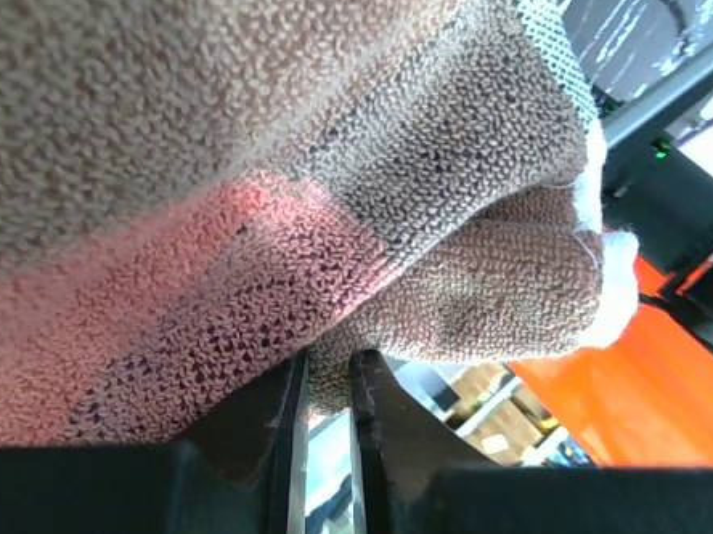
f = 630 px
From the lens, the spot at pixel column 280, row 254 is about 10.1 centimeters away.
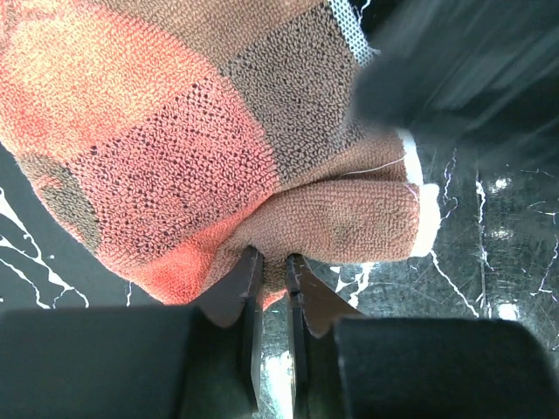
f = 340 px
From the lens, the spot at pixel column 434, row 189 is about 14.5 centimeters away.
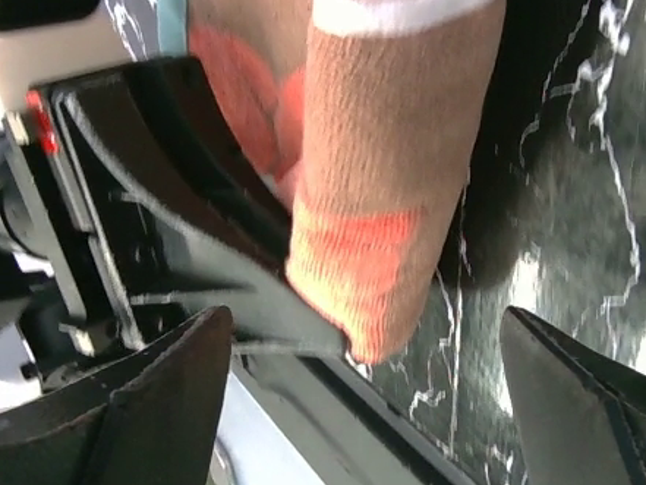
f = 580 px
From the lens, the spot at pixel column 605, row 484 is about 7.9 centimeters away.
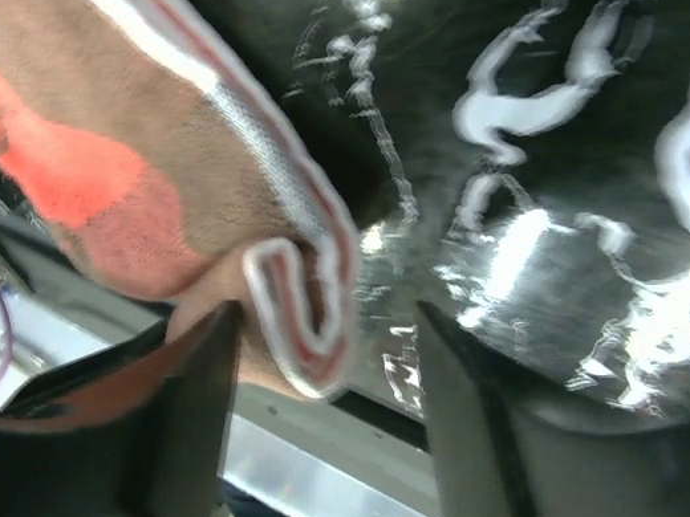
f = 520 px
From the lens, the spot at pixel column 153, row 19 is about 11.3 centimeters away.
